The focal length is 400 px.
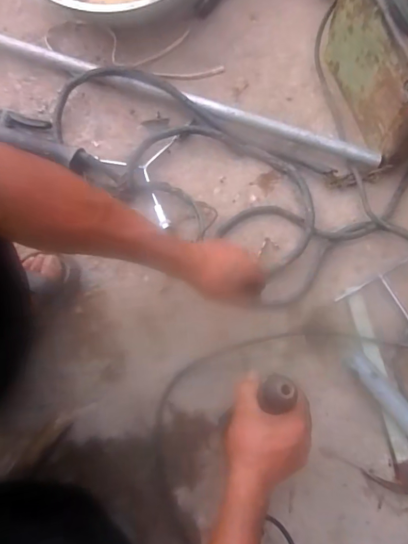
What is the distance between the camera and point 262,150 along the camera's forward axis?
77.2cm

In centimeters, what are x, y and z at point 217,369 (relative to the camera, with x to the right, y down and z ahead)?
(2.3, 17.2, 65.2)

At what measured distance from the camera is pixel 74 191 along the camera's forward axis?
15.76 inches

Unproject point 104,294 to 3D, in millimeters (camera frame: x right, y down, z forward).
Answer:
(-173, 49, 701)

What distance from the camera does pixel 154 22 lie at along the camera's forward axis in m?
0.91

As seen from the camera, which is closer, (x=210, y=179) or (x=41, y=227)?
(x=41, y=227)

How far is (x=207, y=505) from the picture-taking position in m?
0.57

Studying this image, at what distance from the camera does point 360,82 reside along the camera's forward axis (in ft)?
2.51

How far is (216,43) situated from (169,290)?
53.6 cm

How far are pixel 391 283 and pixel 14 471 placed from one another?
70.1 centimetres

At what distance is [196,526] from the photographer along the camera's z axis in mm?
560

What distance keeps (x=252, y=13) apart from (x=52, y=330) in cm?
76.2

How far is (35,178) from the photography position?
378 millimetres

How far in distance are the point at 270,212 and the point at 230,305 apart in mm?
189

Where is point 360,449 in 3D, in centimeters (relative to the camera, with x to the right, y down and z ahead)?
(24.8, 28.8, 59.4)

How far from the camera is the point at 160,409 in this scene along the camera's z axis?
0.64m

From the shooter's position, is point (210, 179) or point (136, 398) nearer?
point (136, 398)

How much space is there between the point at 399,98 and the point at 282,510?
672mm

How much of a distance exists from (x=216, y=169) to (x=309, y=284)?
0.916 feet

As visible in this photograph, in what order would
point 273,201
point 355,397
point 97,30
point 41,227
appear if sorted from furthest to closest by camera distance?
point 97,30, point 273,201, point 355,397, point 41,227

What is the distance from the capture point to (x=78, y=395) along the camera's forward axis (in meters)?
0.65

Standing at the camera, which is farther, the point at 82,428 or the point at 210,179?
the point at 210,179

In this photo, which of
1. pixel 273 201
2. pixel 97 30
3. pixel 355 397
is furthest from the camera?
pixel 97 30
